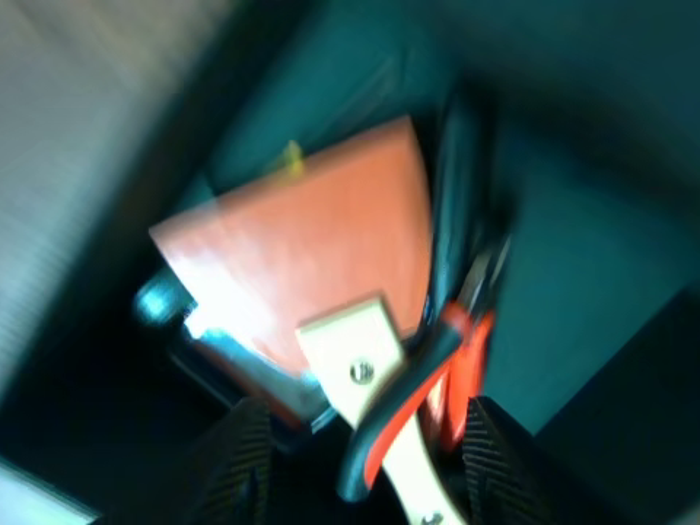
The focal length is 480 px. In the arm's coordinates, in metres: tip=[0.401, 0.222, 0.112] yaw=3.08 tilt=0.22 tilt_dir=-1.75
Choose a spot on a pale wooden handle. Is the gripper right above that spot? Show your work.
Pale wooden handle: at (349, 340)
Where the gripper would land: (361, 309)
Error right in the image ≈ -0.004 m
Error up in the image ≈ -0.012 m
Image right, in the arm's axes = (cos(yaw), sin(yaw)) = (cos(3.08), sin(3.08)) = (-0.998, 0.062)
Image up, in the arm's axes = (-sin(yaw), cos(yaw)) = (-0.062, -0.998)
Move = error right · image right + error up · image up = -0.004 · (-0.998, 0.062) + (-0.012) · (-0.062, -0.998) = (0.005, 0.012) m
New position = tip + move = (0.401, 0.222) + (0.005, 0.012) = (0.406, 0.234) m
Length of the move = √(0.005² + 0.012²) = 0.013 m
Lined up (within 0.02 m)? 0.013 < 0.02, so yes
